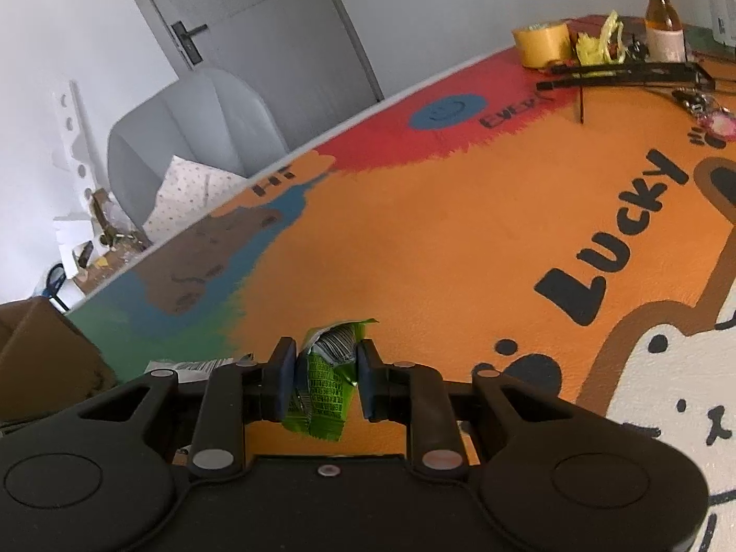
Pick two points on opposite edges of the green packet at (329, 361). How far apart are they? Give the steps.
Physical size ≈ 4.1 cm
Edges: (307, 434), (343, 321)
Size in the image = √((343 − 307)² + (434 − 321)²) = 119 px
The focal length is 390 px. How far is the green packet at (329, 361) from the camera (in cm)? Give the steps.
Depth = focal length × physical size ÷ size in the image = 390 × 4.1 ÷ 119 = 13.4 cm
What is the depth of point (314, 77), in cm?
186.0
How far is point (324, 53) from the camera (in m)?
1.817
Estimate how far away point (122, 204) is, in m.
0.926
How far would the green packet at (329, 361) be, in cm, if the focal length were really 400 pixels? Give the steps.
Depth = focal length × physical size ÷ size in the image = 400 × 4.1 ÷ 119 = 13.8 cm
